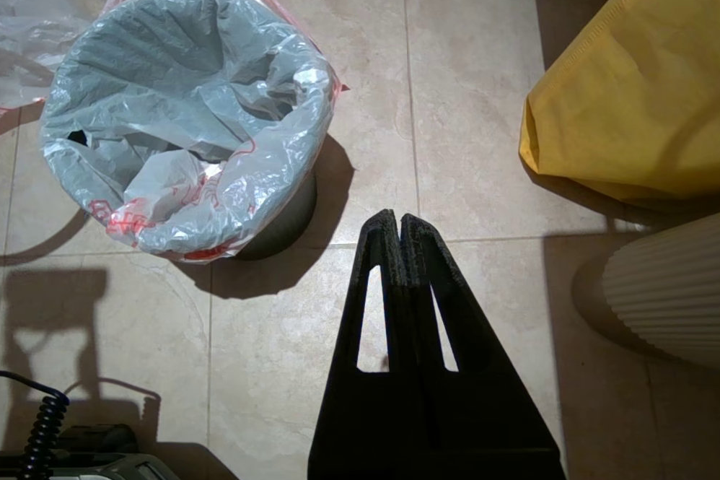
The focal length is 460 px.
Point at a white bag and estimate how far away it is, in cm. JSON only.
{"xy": [187, 128], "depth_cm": 54.9}
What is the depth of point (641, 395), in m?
0.634
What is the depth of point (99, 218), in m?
0.413
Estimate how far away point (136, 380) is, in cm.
64.2
